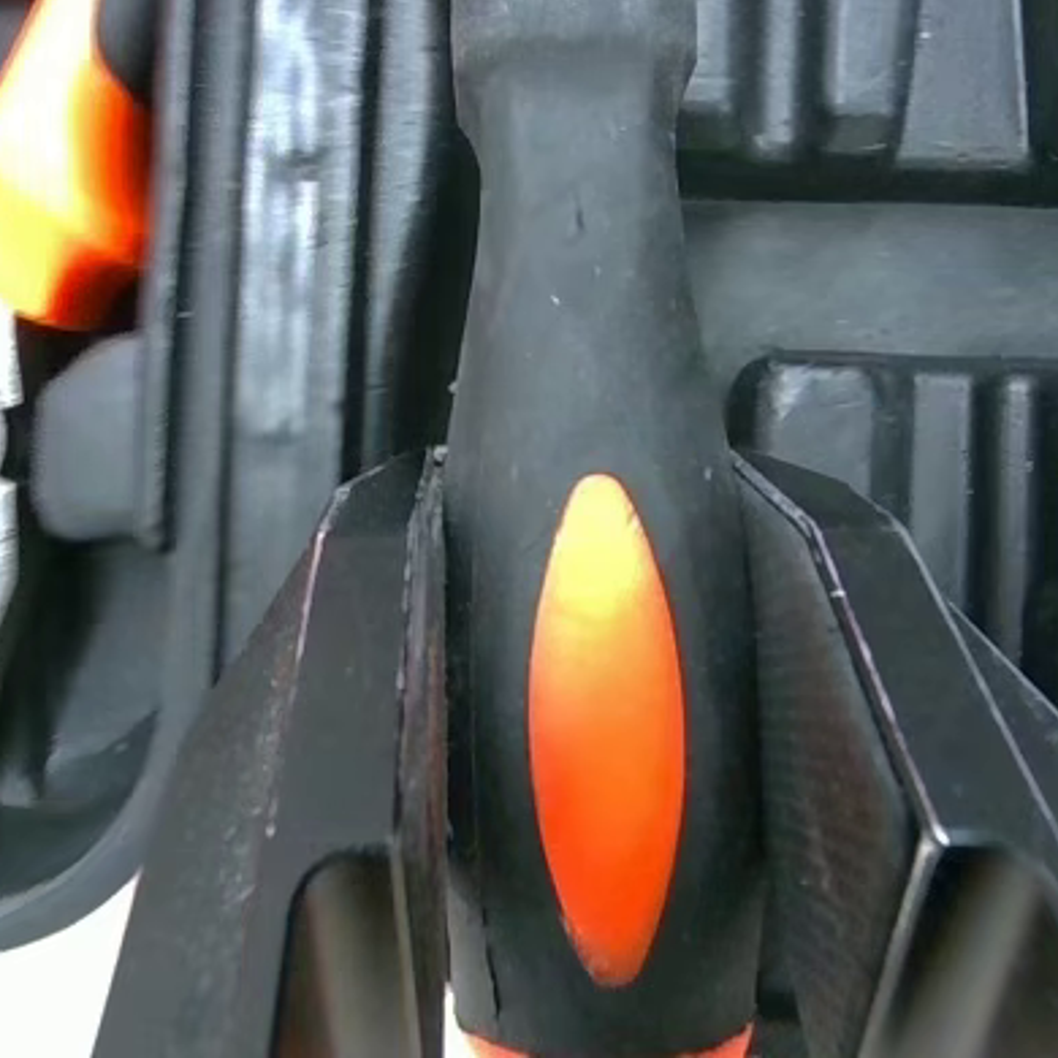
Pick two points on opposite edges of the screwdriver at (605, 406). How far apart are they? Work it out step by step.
True size ≈ 2.0 cm
Endpoints: (455, 409), (721, 404)
Apparent size = √((721 − 455)² + (409 − 404)²) = 266 px
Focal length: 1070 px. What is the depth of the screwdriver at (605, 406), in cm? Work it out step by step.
Depth = focal length × true size / apparent size = 1070 × 2.0 / 266 = 8.0 cm
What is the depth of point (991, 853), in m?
0.055
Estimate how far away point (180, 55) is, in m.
0.105
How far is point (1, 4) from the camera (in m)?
0.129
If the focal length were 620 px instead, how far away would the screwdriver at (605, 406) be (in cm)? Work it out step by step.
Depth = focal length × true size / apparent size = 620 × 2.0 / 266 = 4.7 cm
